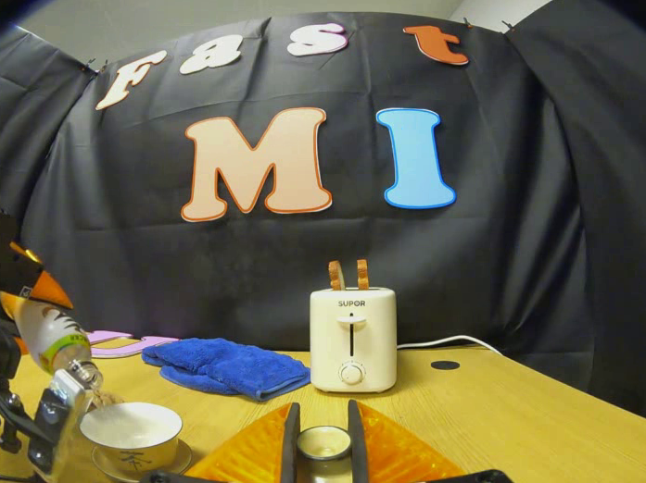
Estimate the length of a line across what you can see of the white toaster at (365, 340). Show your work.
Physical size ≈ 13.4 cm
Opposite edges: (310, 340), (396, 340)
Size in pixels = 396 - 310 = 86 px
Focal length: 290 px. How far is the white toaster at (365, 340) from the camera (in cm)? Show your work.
Distance = focal length * physical size / size in pixels = 290 * 13.4 / 86 = 45.2 cm
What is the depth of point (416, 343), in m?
0.715
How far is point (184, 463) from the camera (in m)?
0.198
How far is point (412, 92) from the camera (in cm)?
68.3
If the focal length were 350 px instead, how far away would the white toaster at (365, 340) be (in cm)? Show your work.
Distance = focal length * physical size / size in pixels = 350 * 13.4 / 86 = 54.5 cm
